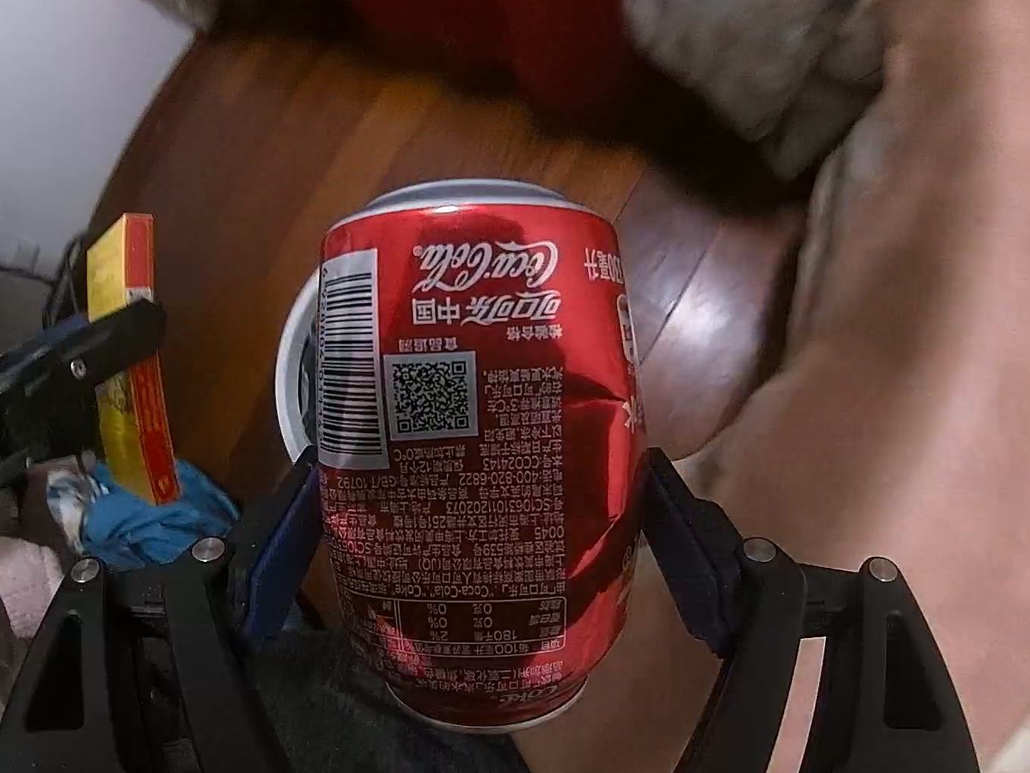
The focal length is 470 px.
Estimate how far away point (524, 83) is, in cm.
57.9
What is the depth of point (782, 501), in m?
0.152
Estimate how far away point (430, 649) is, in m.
0.080
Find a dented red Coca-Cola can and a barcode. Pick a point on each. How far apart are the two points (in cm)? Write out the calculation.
Dented red Coca-Cola can: at (479, 412), depth ≈ 8.3 cm
Barcode: at (348, 329), depth ≈ 9.0 cm
Difference across the image ≈ 3.0 cm
Depth difference = 9.0 - 8.3 = 0.7 cm
Distance = √(difference across the image² + depth difference²) = √(3.0² + 0.7²) = 3.1 cm
